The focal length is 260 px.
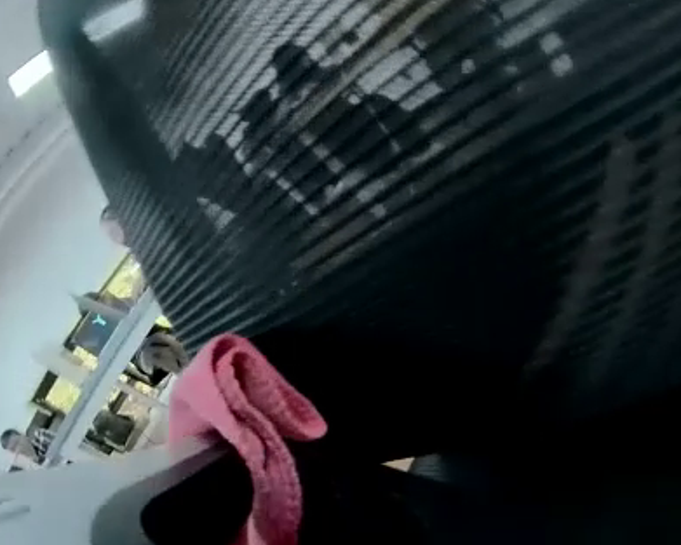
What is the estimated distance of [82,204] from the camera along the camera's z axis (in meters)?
1.880

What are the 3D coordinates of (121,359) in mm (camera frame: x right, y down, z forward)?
(-611, 243, 549)

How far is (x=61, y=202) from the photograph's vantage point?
5.647ft

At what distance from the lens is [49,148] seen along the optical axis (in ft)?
4.119

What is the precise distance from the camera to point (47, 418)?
3.768 feet

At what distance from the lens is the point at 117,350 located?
0.547 meters

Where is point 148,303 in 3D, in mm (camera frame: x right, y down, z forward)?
(-558, 85, 635)

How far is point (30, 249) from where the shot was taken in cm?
148.7

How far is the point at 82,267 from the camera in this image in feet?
6.150

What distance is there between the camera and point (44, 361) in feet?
4.892

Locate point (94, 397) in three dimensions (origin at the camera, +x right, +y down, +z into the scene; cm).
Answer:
(-66.7, 34.7, 47.4)

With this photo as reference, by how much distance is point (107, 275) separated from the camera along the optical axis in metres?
2.056
